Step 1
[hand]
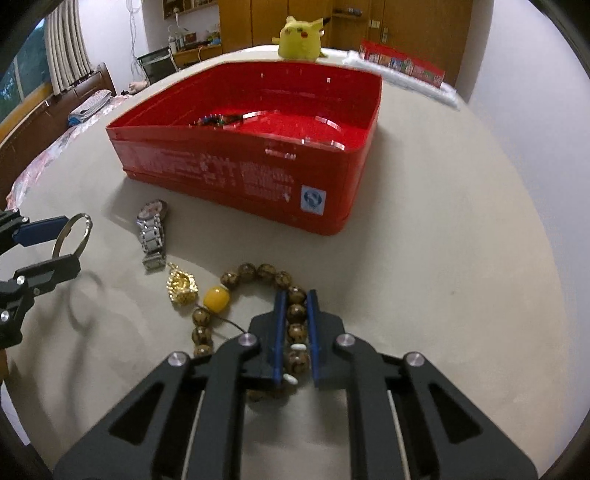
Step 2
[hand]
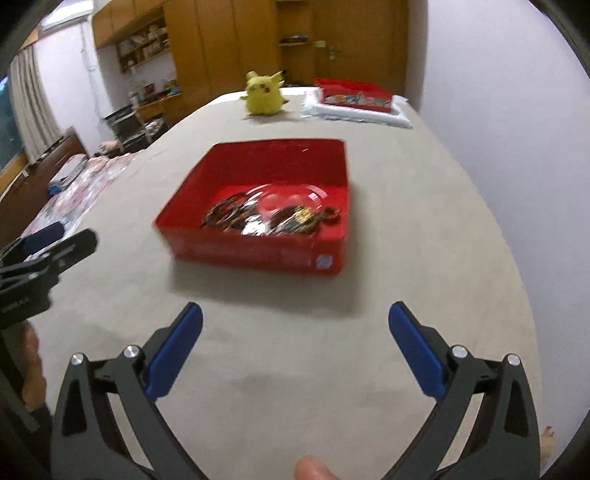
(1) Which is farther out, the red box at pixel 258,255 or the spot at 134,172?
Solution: The spot at 134,172
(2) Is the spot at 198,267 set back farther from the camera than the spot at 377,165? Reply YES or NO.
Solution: NO
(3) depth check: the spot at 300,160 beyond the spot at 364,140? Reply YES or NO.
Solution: NO
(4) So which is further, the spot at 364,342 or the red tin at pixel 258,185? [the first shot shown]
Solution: The red tin at pixel 258,185
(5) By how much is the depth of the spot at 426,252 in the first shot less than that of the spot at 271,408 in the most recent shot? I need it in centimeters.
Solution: 2.5 cm
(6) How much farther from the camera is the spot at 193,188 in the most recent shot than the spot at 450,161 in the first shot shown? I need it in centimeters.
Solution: 11.6 cm
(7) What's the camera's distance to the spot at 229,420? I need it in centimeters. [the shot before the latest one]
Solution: 4.3 cm
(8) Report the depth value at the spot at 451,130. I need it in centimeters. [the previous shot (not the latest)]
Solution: 30.3 cm
